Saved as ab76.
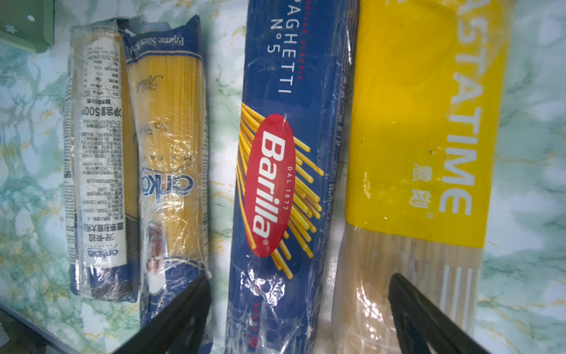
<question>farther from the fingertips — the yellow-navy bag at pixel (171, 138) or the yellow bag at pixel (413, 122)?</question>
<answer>yellow-navy bag</answer>
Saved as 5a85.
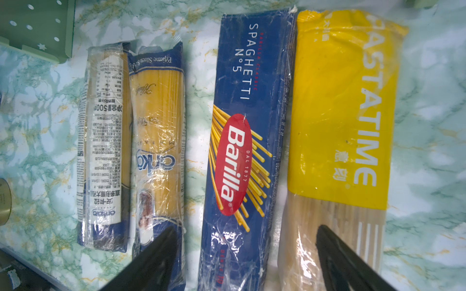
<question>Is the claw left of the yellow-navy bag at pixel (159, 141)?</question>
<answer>no</answer>
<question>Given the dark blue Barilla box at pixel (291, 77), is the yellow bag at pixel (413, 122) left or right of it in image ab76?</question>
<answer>right</answer>
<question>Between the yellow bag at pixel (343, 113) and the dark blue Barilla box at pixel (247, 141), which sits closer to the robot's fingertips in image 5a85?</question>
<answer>dark blue Barilla box</answer>
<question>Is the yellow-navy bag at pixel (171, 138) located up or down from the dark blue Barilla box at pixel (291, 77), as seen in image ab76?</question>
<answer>down</answer>
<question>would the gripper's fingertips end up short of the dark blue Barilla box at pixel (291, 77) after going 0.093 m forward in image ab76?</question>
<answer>no</answer>
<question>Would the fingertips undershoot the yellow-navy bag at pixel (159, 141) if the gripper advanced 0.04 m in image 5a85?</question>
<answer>yes</answer>
